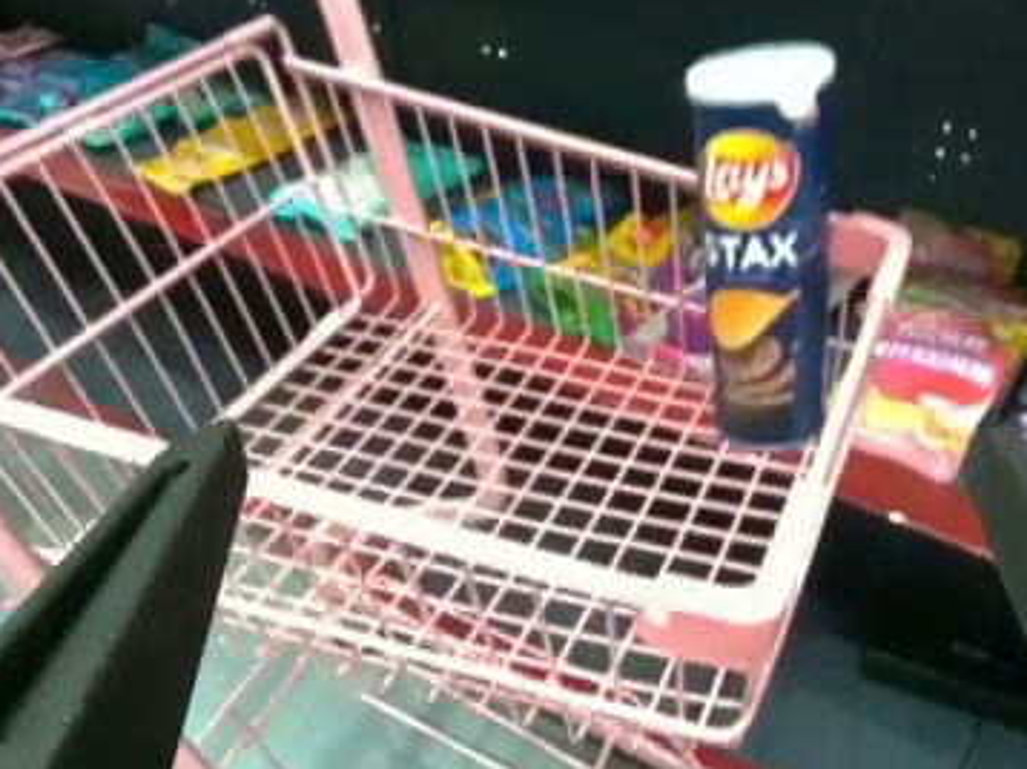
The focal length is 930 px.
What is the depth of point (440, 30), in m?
1.025
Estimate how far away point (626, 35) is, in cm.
90.8
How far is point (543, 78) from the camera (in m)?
0.990
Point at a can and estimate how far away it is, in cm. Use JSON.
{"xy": [753, 84], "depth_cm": 42.3}
